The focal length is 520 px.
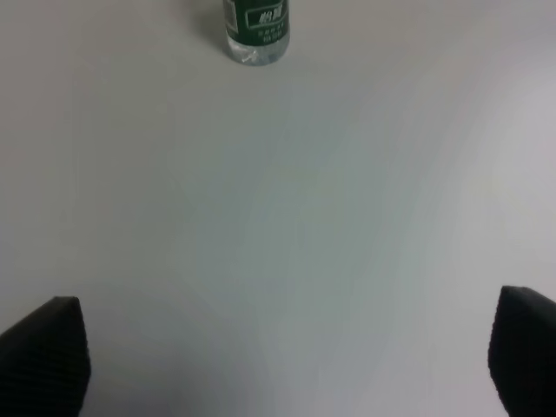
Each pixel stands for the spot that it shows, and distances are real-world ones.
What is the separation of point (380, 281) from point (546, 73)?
0.26 m

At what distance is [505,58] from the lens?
0.48 m

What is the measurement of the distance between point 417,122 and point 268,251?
0.573 ft

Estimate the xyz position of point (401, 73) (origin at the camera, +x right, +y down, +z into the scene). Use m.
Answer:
(0.113, -0.125, 0.474)

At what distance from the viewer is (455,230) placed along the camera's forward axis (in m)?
0.38

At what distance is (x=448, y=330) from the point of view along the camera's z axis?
1.099 feet

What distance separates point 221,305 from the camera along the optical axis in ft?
1.15

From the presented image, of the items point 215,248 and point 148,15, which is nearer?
point 215,248

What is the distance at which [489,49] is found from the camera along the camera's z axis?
1.602 feet

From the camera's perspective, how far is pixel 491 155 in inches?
16.37

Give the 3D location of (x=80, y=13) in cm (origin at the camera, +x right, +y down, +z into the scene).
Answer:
(-19.8, -20.1, 53.6)

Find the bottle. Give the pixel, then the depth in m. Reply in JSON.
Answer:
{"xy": [254, 30], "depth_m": 0.459}

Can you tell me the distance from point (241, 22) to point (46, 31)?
208 millimetres

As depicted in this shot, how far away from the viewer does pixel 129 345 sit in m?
0.33

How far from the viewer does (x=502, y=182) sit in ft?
1.31

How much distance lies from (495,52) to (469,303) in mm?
261

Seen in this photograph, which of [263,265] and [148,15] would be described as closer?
[263,265]
